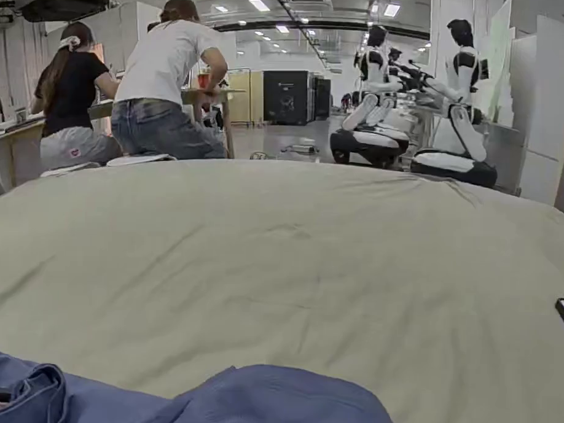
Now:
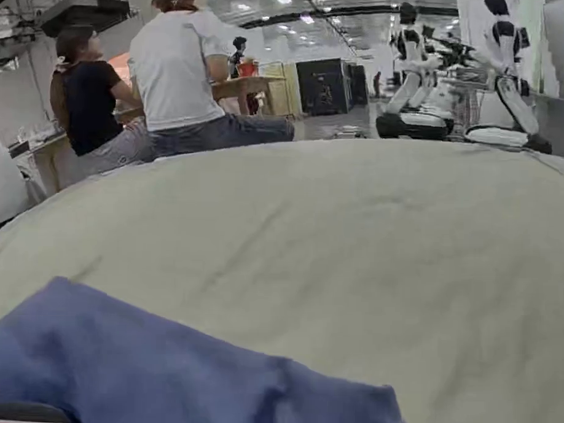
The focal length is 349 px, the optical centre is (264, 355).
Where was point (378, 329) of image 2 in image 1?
[226, 335]
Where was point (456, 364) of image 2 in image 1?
[275, 362]
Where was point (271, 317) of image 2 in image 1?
[155, 322]
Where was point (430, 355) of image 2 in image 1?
[257, 355]
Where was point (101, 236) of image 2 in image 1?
[45, 242]
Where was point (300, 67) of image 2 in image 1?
[267, 76]
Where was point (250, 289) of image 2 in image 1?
[146, 300]
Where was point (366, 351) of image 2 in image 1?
[212, 350]
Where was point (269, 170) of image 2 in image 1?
[198, 191]
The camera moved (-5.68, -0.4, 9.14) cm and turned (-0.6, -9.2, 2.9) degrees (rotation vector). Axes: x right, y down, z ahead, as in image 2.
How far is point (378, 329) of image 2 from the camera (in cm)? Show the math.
Match in image 1: (226, 335)
Lens distortion: small
With the camera's turn undone = (226, 335) rotated by (0.6, 9.2, -2.9) degrees = (281, 332)
Shift in x = 281 - 378 = -97 px
Pixels from centre = 281 - 264 = 17 px
Depth = (focal length * move right - pixels from centre * move ahead) / shift = (349 * (-5.68) - 17 * 9.14) / (-97) = (-1982.32 - 155.38) / (-97) = -2137.7 / (-97) = 22.0 cm
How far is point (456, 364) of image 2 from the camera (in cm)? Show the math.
Match in image 1: (275, 362)
Lens distortion: too large to triangulate
Depth by eye ~ 18.0 cm
